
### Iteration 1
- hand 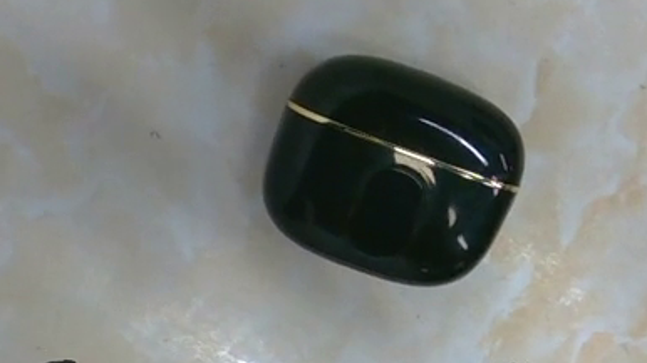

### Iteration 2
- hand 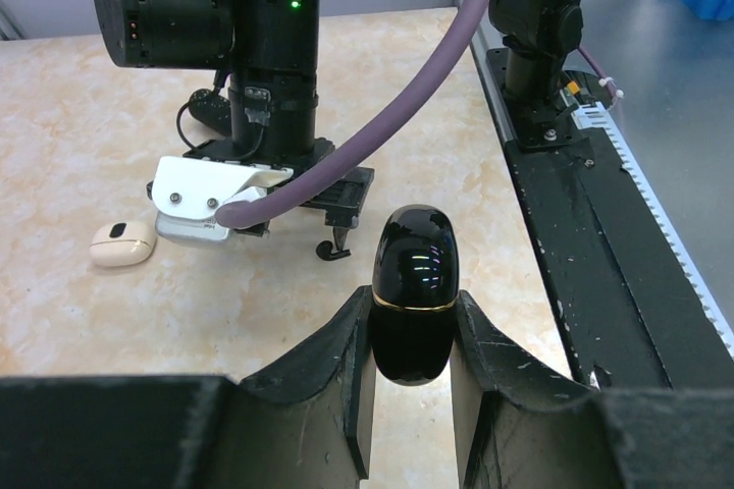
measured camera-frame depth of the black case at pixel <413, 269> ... 4.4 inches.
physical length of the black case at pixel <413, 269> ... 2.0 inches.
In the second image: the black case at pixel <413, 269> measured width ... 0.9 inches.
